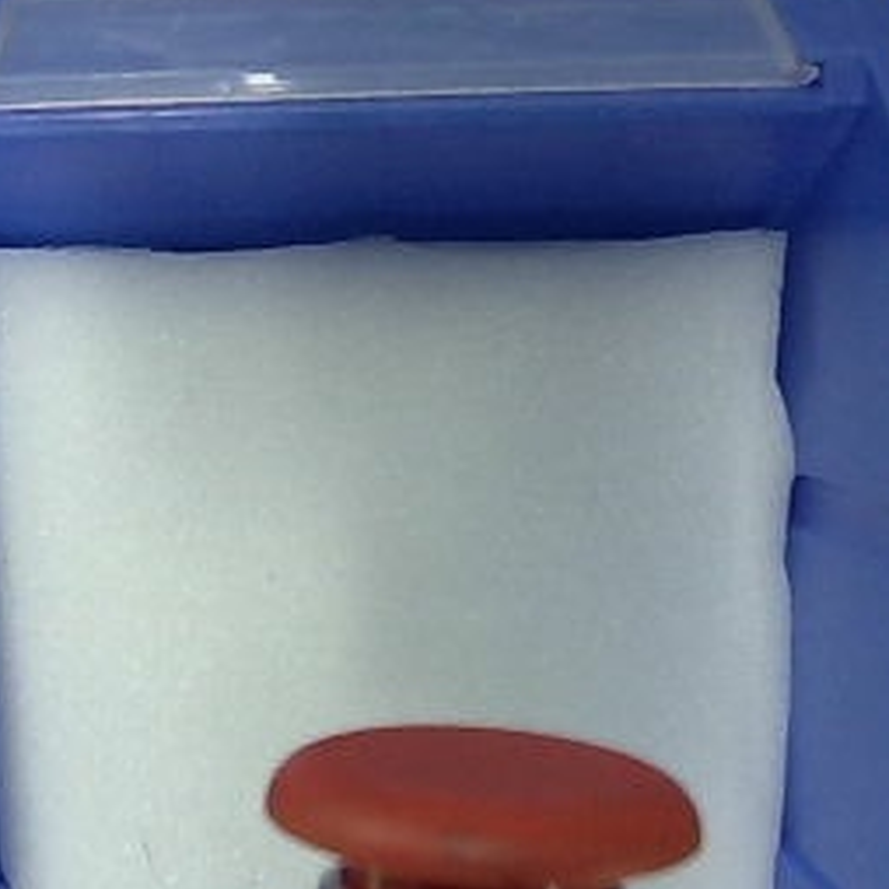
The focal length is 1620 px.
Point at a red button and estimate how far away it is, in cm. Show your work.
Location: (509, 831)
Edge pixels: (270, 814), (699, 844)
Span in the image = √((699 − 270)² + (844 − 814)²) = 430 px
Physical span ≈ 3.6 cm
Depth = focal length × physical span ÷ span in the image = 1620 × 3.6 ÷ 430 = 13.6 cm
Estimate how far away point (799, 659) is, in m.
0.345
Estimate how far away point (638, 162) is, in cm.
31.9
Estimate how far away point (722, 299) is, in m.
0.342
